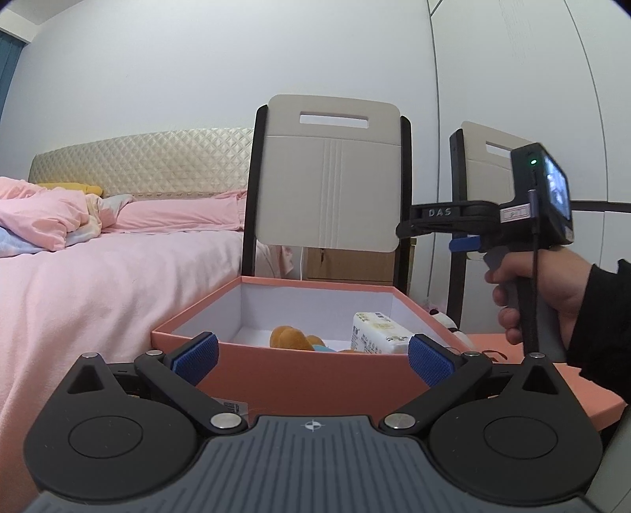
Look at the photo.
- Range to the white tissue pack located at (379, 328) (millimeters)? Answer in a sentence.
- The picture puts the white tissue pack located at (379, 328) at a depth of 398 mm.
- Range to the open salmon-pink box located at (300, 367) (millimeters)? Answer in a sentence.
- The picture puts the open salmon-pink box located at (300, 367) at a depth of 238 mm.
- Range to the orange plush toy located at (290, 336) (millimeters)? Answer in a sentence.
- The picture puts the orange plush toy located at (290, 336) at a depth of 333 mm.
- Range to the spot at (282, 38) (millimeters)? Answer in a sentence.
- The picture puts the spot at (282, 38) at a depth of 1334 mm.
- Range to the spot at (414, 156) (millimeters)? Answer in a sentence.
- The picture puts the spot at (414, 156) at a depth of 1449 mm.
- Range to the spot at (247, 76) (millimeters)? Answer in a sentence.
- The picture puts the spot at (247, 76) at a depth of 1359 mm.
